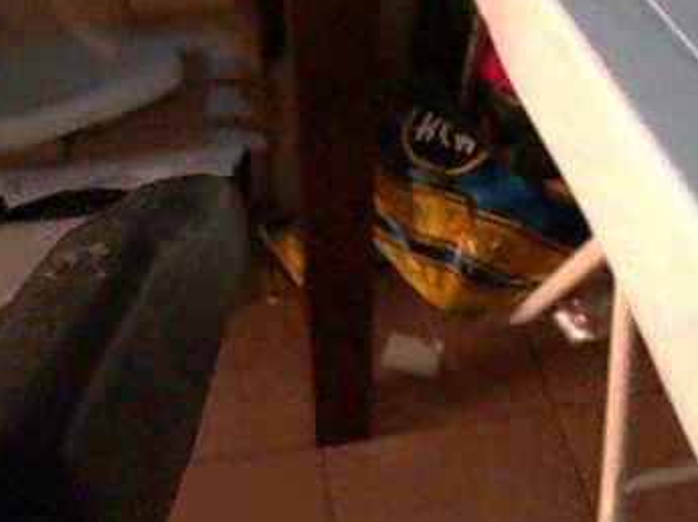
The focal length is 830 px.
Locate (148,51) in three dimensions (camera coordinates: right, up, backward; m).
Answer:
(-0.220, 0.232, -0.921)

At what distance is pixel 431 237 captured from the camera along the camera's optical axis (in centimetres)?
93.5

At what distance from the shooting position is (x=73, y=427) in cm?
6.7

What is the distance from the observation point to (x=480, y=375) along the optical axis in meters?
0.987

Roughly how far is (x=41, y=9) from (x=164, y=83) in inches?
7.13

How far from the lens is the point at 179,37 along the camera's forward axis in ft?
3.085

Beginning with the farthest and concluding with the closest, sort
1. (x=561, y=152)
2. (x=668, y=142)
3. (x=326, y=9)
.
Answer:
(x=326, y=9) → (x=561, y=152) → (x=668, y=142)

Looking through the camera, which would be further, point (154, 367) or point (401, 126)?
point (401, 126)

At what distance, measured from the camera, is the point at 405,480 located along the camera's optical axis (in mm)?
905

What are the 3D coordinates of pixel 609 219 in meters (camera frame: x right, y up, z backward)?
(0.074, 0.012, -0.228)

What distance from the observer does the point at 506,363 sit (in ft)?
3.271

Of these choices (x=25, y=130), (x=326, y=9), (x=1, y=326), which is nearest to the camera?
(x=1, y=326)

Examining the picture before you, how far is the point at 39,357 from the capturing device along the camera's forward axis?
0.069 metres

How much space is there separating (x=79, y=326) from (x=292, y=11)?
1.586 feet

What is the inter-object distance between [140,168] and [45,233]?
129 mm

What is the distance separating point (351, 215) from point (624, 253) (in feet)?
1.528

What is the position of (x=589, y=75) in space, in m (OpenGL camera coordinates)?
(0.071, 0.055, -0.234)

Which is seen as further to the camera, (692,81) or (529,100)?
(529,100)

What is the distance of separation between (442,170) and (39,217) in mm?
429

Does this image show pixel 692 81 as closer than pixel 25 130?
Yes

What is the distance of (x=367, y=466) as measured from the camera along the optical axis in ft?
3.008

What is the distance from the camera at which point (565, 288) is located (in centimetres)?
89.3
